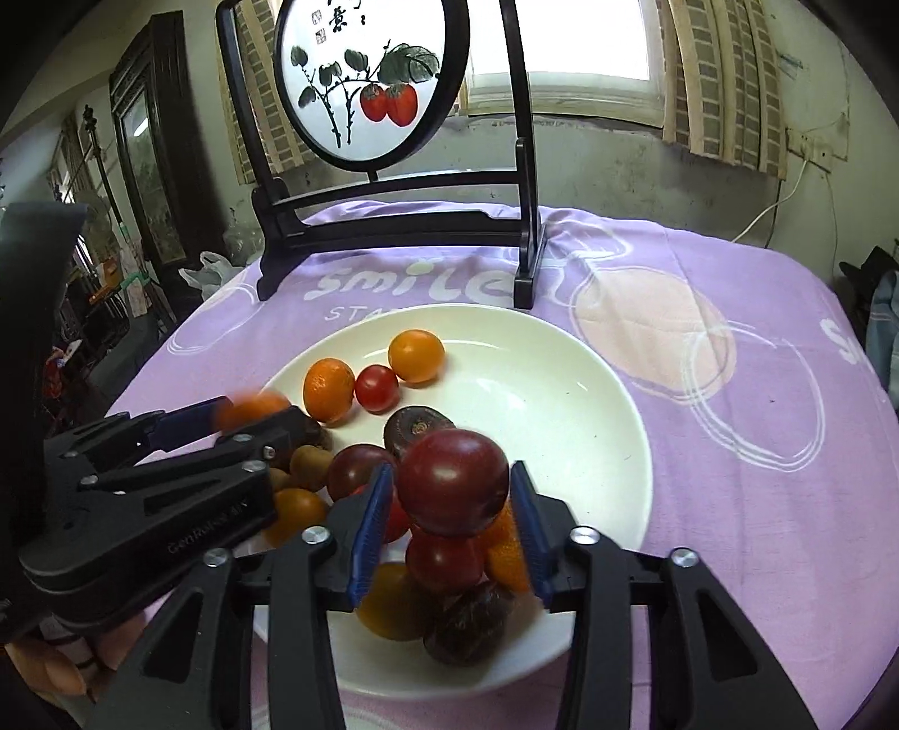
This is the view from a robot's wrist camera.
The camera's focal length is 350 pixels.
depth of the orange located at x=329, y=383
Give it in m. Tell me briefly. That's 0.214 m.
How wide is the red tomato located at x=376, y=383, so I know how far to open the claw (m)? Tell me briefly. About 0.029 m.
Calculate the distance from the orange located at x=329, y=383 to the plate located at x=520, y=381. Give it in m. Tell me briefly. Around 0.126 m.
